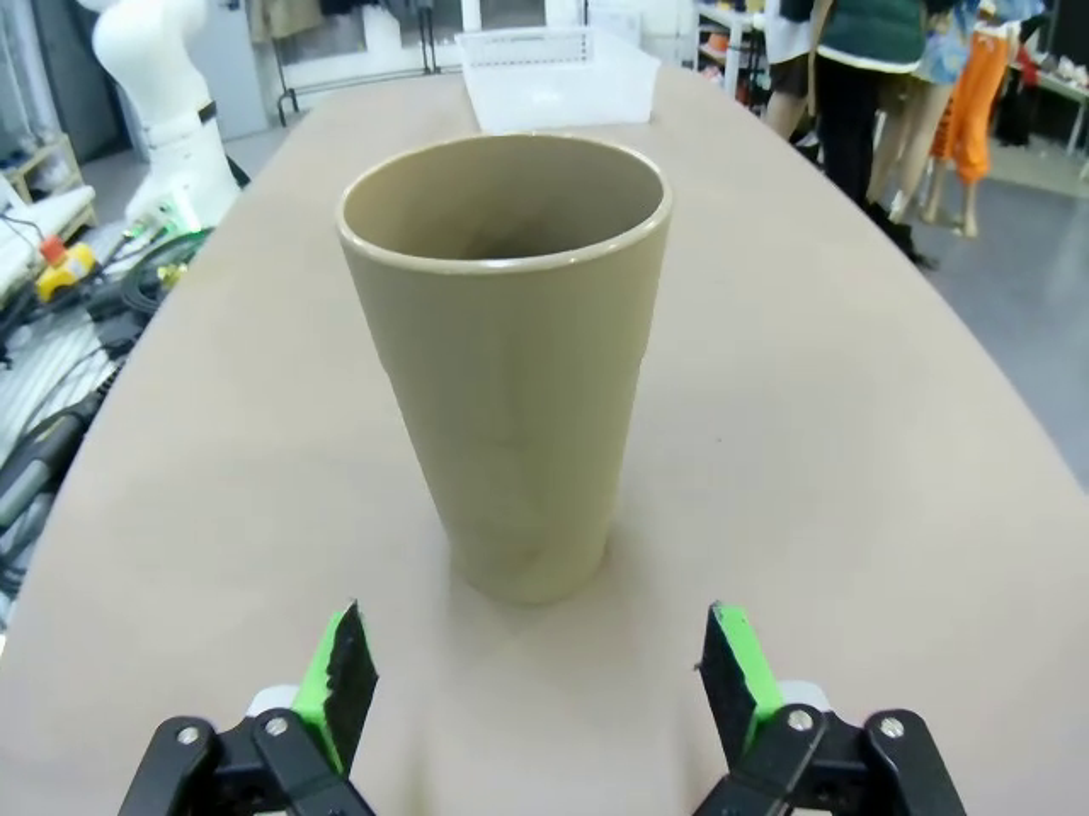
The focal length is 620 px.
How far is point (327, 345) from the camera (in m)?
0.359
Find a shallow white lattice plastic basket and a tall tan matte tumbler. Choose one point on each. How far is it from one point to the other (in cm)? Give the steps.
Shallow white lattice plastic basket: pixel (531, 77), depth ≈ 57.7 cm
Tall tan matte tumbler: pixel (528, 276), depth ≈ 12.6 cm
Difference in the image plane ≈ 34.0 cm
Depth difference = 57.7 - 12.6 = 45.1 cm
Straight-line distance = sqrt(difference in the image plane^2 + depth difference^2) = sqrt(34.0^2 + 45.1^2) = 56.5 cm
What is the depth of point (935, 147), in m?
2.081
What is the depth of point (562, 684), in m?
0.215
